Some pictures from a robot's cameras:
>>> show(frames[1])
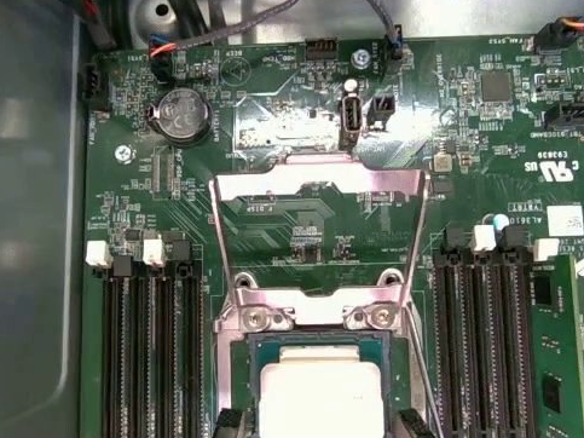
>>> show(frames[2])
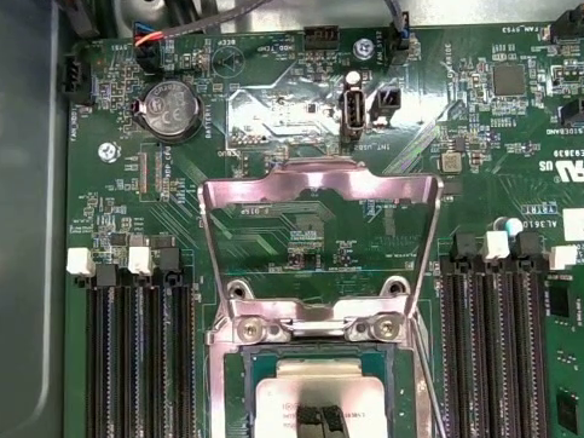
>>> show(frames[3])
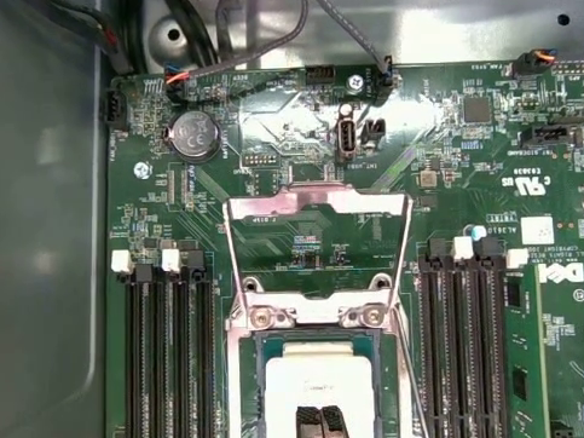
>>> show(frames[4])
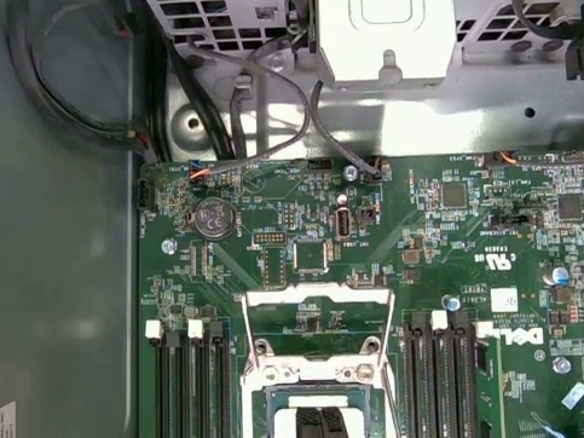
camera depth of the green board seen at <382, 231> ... 0.245 m
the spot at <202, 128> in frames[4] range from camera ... 0.267 m
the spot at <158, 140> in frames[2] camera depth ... 0.175 m
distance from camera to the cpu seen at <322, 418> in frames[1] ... 0.166 m
